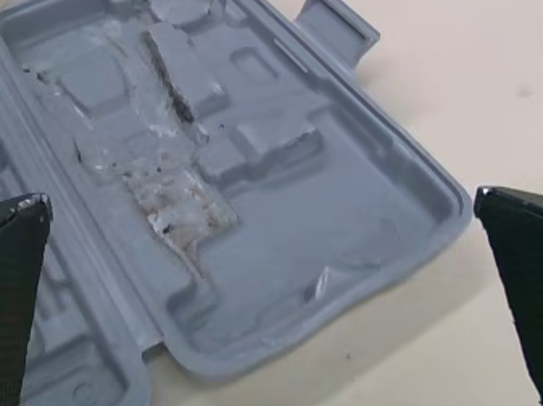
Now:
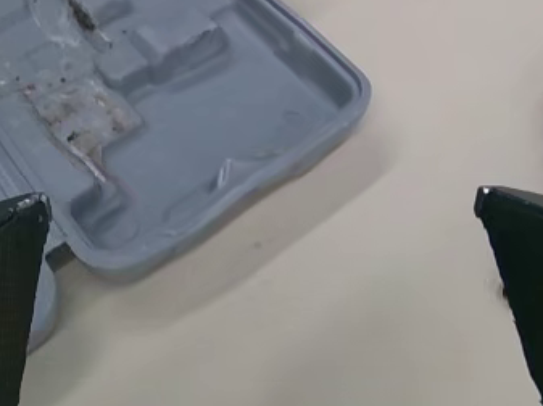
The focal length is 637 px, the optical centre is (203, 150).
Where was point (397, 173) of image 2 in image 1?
[494, 292]
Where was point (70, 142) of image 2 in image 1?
[165, 235]
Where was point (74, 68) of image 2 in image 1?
[171, 158]
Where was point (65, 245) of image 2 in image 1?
[161, 344]
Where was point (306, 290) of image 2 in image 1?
out of view
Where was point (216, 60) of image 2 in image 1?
[312, 161]
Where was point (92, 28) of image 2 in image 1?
[191, 120]
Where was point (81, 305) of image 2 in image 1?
[170, 405]
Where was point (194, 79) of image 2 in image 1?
[289, 179]
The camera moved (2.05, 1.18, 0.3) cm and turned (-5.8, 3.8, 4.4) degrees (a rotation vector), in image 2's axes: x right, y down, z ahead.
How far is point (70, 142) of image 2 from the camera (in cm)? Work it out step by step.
Same point in image 1: (165, 235)
Lens distortion: small
Corrected for the turn = (165, 235) rotated by (5.8, -3.8, -4.4) degrees = (127, 175)
Parallax in x = 127 - 70 = 57 px
Pixels from centre = 127 - 203 = -76 px
Depth = (focal length * move right - pixels from centre * move ahead) / parallax = (637 * 2.05 - (-76) * 0.3) / 57 = (1305.85 - (-22.8)) / 57 = 1328.65 / 57 = 23.3 cm
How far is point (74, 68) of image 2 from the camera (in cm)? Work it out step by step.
Same point in image 1: (171, 158)
Lens distortion: small
Corrected for the turn = (171, 158) rotated by (5.8, -3.8, -4.4) degrees = (126, 97)
Parallax in x = 126 - 74 = 52 px
Pixels from centre = 126 - 203 = -77 px
Depth = (focal length * move right - pixels from centre * move ahead) / parallax = (637 * 2.05 - (-77) * 0.3) / 52 = (1305.85 - (-23.1)) / 52 = 1328.95 / 52 = 25.6 cm
